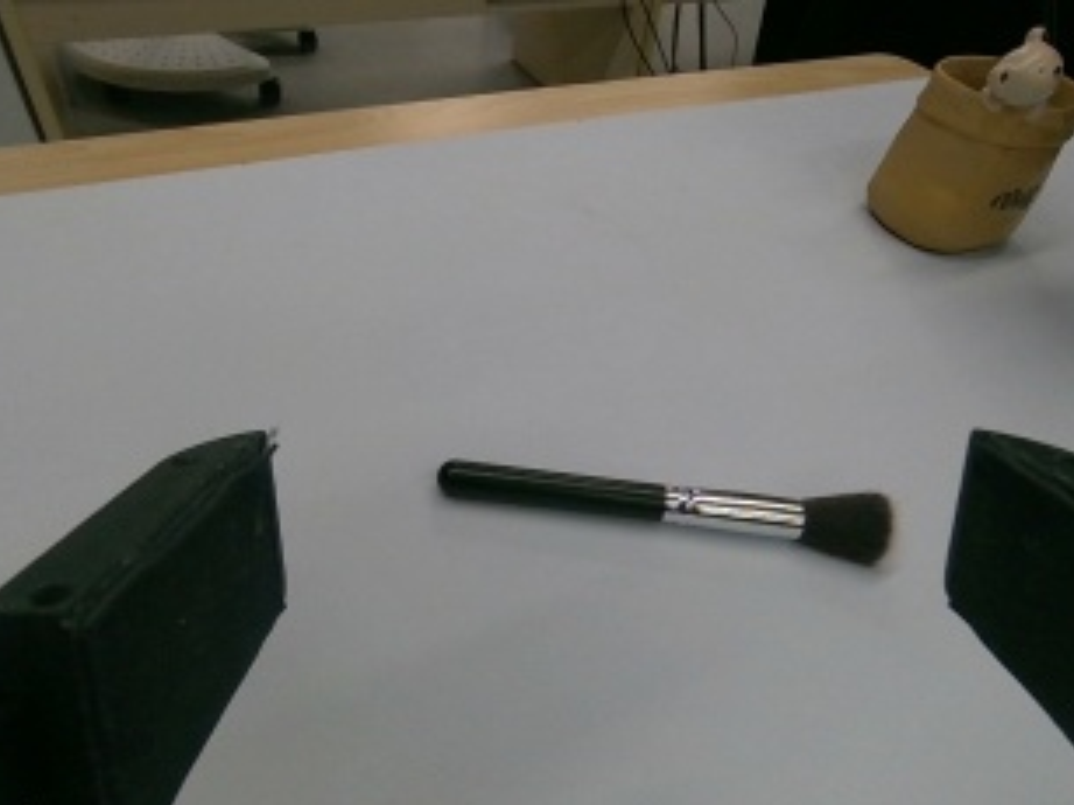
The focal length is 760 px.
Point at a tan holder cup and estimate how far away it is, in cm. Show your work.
Pixel: (970, 159)
Edges: (912, 112), (1040, 185)
Apparent size = √((1040 - 912)² + (185 - 112)²) = 147 px
True size ≈ 7.2 cm
Depth = focal length · true size / apparent size = 760 · 7.2 / 147 = 37.2 cm
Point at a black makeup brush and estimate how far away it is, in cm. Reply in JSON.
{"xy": [669, 509], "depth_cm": 24.5}
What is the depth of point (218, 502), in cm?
7.6
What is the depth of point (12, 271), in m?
0.31
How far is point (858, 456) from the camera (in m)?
0.28
